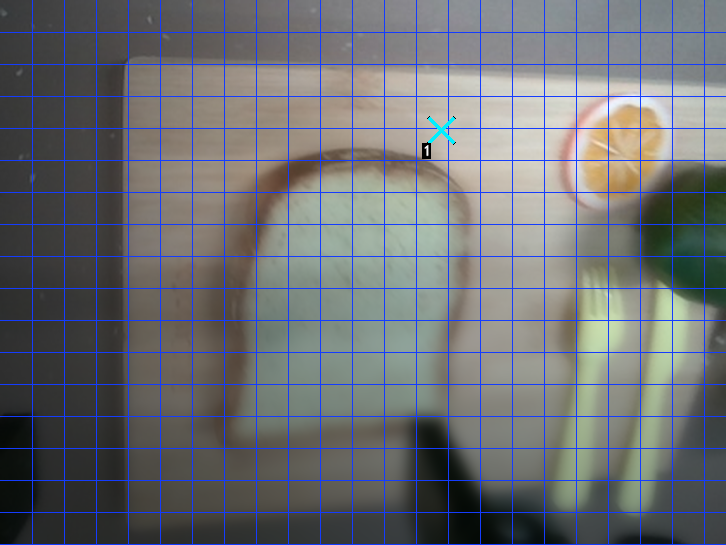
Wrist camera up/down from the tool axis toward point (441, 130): up
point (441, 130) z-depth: 304 mm
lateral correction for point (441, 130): right
